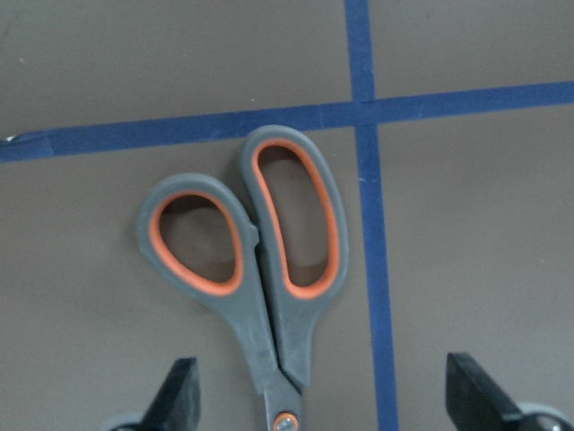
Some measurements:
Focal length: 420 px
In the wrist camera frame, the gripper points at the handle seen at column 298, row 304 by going up.
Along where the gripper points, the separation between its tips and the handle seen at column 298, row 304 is 0.9 centimeters.
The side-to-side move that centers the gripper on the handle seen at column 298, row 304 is 0.8 centimeters left.
